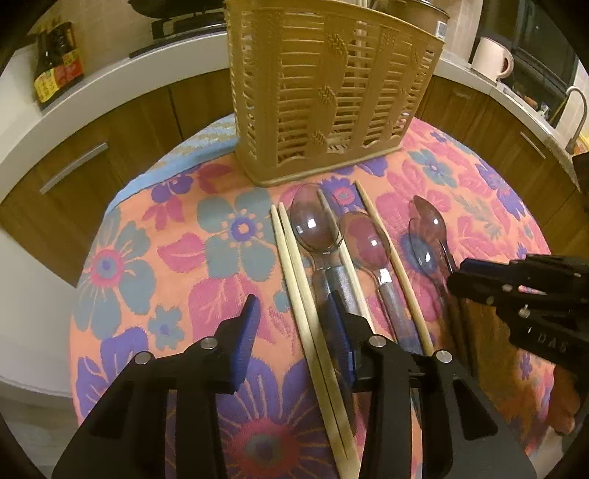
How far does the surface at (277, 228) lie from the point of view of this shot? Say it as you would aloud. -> Sixteen centimetres.
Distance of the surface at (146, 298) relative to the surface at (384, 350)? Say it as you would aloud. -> Fourteen centimetres.
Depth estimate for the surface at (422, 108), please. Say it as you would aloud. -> Forty-seven centimetres.
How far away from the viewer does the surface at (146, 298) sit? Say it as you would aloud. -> Thirteen centimetres.
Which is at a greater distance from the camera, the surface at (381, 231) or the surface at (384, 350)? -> The surface at (381, 231).
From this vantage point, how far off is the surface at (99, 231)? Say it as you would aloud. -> Fifteen centimetres.
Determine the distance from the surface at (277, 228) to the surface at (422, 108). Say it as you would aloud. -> Sixty centimetres.
